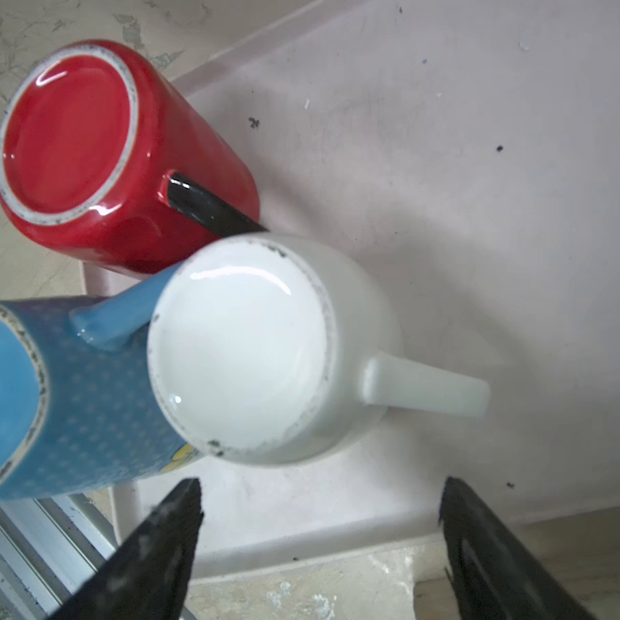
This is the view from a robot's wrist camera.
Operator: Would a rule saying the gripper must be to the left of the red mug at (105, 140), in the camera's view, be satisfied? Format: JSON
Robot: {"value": "no"}
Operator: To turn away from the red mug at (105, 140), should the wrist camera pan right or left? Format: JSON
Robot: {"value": "right"}
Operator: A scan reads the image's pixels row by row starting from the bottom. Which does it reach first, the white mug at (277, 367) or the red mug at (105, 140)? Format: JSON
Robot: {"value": "the white mug"}
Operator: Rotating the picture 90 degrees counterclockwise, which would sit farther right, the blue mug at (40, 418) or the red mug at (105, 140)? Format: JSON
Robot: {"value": "the blue mug"}
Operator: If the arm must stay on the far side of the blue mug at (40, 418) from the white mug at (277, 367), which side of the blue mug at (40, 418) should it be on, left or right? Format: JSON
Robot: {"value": "left"}
